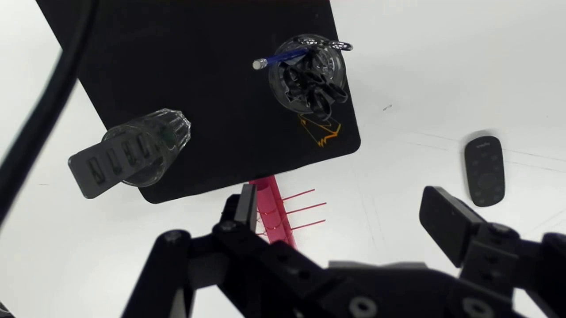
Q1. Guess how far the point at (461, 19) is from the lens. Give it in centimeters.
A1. around 38.6 centimetres

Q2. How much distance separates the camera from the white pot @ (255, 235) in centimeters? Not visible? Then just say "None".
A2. None

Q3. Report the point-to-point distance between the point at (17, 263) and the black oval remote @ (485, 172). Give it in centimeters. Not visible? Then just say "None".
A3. around 87.0 centimetres

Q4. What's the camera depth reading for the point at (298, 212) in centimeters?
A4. around 51.7 centimetres

